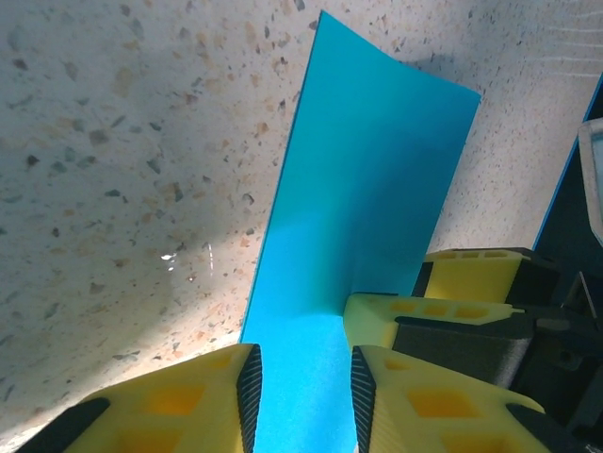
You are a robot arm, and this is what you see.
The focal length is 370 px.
Give me the depth of the point at x=350, y=137.
0.124 m

Between the point at x=392, y=77 and the point at x=368, y=29, how far is it?
0.021 m

Quick one: depth of the point at x=392, y=77?
0.129 m

Find the distance between the point at x=152, y=377 and the camera.
0.070 m

closer to camera: the point at x=452, y=341 or the point at x=371, y=427?
The point at x=371, y=427

How far away does the point at x=368, y=29 sit from the point where this was shot?
0.113 m

